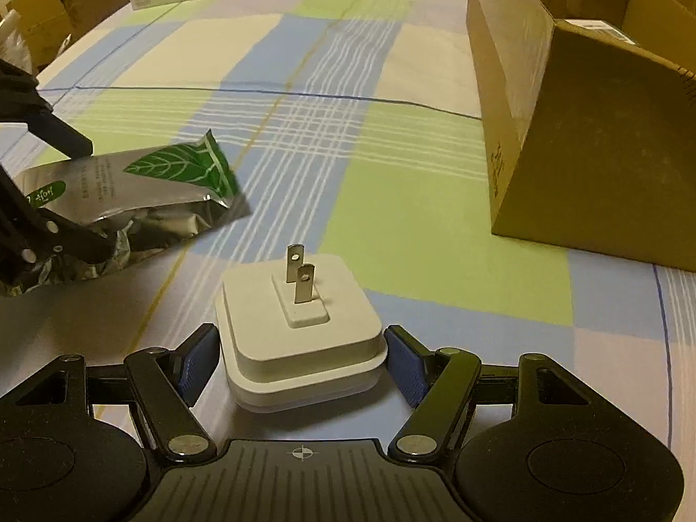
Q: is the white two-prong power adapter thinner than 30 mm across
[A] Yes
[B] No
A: B
